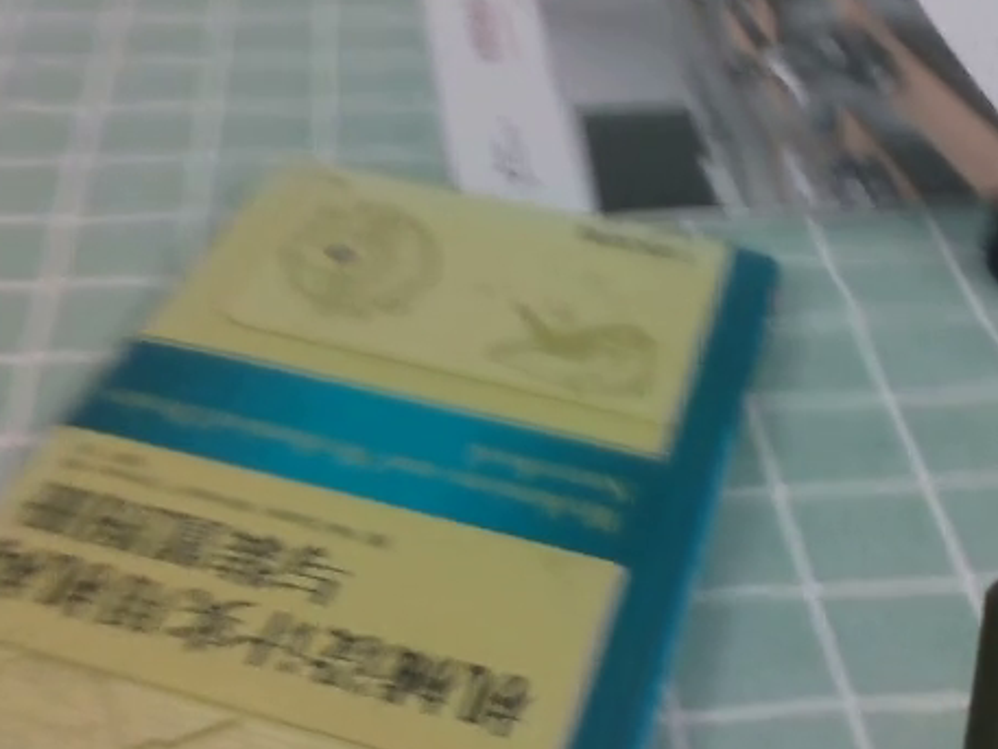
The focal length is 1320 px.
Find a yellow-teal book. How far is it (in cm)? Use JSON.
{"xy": [367, 516], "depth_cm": 39.6}
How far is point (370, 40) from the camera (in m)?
0.677
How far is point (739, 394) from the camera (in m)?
0.446
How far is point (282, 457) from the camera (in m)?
0.414
